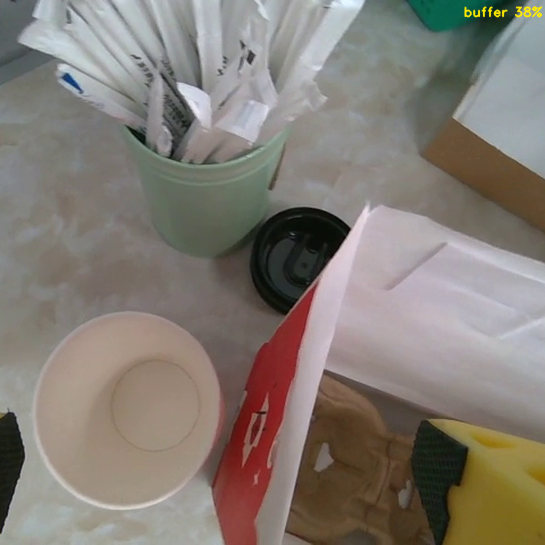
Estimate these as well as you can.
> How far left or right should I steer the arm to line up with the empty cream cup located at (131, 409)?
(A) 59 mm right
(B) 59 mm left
(B) 59 mm left
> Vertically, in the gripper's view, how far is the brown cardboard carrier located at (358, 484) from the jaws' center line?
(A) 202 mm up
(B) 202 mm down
(B) 202 mm down
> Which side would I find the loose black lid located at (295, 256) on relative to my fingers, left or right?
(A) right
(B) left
(A) right
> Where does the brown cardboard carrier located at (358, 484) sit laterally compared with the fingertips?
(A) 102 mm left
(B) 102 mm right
(B) 102 mm right
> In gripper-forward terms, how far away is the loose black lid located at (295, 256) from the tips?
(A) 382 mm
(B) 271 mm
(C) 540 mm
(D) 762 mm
(B) 271 mm
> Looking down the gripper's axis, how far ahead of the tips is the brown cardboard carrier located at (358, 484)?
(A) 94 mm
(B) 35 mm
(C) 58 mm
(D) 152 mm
(D) 152 mm
